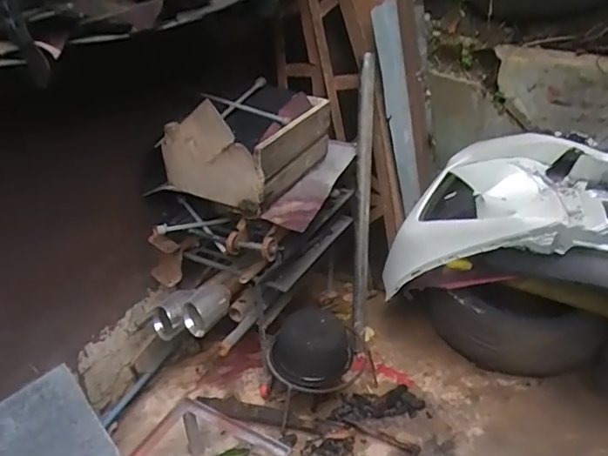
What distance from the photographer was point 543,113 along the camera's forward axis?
1802 millimetres

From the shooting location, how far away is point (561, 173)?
5.185 ft

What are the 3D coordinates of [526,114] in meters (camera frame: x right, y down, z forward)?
(0.759, -0.388, 1.806)

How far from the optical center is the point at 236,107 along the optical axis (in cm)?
152.2

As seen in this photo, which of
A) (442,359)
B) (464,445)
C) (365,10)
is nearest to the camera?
(365,10)

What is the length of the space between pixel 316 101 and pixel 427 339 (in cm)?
96.3

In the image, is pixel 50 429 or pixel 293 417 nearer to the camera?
pixel 50 429

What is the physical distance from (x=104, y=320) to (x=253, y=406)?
55.9 cm

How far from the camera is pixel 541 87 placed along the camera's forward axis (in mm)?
1719

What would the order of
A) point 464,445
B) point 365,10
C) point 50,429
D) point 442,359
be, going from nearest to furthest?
point 50,429, point 365,10, point 464,445, point 442,359

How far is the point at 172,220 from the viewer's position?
64.61 inches

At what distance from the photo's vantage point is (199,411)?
155.4cm

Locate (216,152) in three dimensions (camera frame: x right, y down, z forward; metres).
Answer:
(-0.223, -0.192, 1.351)

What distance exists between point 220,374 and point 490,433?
93.1 centimetres

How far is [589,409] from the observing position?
1734mm

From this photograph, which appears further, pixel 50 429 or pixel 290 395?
pixel 290 395

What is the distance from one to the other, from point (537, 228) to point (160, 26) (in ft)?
3.585

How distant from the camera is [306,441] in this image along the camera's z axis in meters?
1.665

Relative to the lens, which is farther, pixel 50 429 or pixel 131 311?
pixel 131 311

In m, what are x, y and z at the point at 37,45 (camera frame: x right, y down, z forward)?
(-0.464, -0.318, 0.924)

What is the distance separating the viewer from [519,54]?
1.667 meters

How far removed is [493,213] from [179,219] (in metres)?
0.963

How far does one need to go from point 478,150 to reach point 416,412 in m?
0.906
